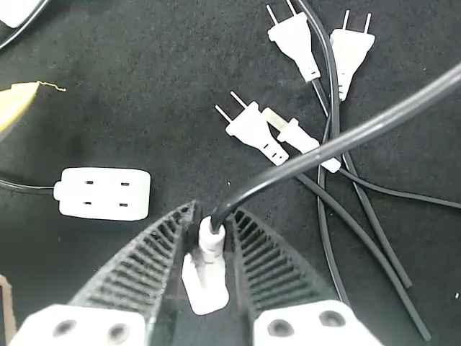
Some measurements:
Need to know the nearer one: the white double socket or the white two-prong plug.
It looks like the white two-prong plug is nearer.

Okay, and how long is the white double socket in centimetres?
Roughly 5.5 cm.

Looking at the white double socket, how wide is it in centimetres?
Around 2.9 cm across.

